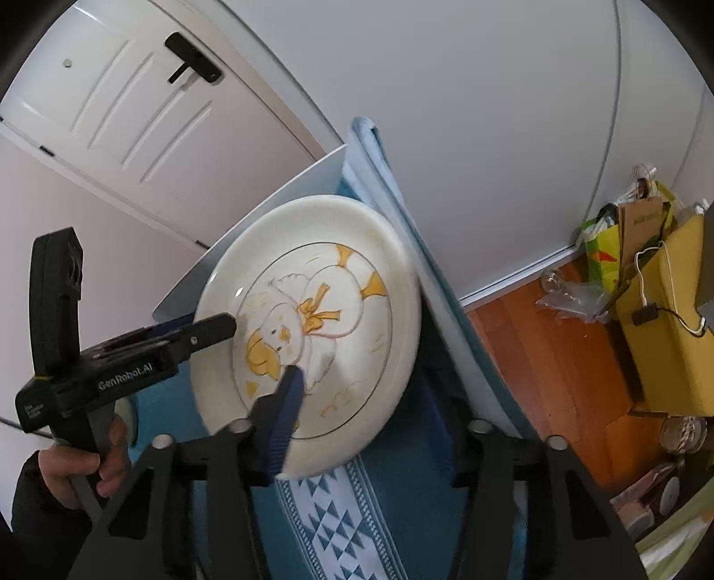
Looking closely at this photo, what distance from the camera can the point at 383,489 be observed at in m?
0.13

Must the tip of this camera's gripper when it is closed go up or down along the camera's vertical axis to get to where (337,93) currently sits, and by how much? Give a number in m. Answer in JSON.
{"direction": "up", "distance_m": 0.264}

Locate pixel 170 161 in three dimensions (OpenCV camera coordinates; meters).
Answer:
(-0.794, -0.590, 0.870)

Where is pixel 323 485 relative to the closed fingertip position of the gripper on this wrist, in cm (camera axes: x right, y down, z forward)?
(-2.2, 8.0, 1.5)

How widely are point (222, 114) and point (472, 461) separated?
1.21m

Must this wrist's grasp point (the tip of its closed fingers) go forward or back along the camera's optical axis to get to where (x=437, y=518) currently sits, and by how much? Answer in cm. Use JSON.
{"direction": "back", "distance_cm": 2.2}

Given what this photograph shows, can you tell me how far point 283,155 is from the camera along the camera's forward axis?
1083mm

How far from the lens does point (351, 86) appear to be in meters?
0.23

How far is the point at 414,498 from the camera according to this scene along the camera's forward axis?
11.8 cm

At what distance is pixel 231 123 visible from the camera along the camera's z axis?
33.70 inches

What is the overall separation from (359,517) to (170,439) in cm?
12.1

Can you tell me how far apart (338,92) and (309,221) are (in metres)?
0.20

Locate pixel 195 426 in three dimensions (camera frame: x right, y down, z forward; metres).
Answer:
(-0.156, 0.123, 0.214)

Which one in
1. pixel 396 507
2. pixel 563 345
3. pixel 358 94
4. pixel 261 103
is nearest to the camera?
pixel 396 507

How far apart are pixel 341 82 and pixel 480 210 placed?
1.116 feet

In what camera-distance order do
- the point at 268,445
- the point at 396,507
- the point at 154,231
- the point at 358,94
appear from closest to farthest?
the point at 268,445 → the point at 396,507 → the point at 358,94 → the point at 154,231

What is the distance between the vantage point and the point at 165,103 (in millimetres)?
641

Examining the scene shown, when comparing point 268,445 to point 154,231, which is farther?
point 154,231

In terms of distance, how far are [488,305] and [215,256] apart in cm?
72.0

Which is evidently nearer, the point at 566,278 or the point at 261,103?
the point at 566,278

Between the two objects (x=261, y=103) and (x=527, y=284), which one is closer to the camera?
(x=527, y=284)

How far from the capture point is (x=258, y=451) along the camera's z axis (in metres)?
0.07

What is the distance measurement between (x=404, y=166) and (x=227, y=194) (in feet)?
3.61

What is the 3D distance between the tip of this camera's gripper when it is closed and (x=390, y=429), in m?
0.04

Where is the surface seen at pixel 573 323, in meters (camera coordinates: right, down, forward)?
(0.602, 0.067, 0.585)

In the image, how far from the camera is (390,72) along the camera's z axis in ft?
0.73

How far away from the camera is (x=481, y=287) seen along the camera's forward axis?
72.8 centimetres
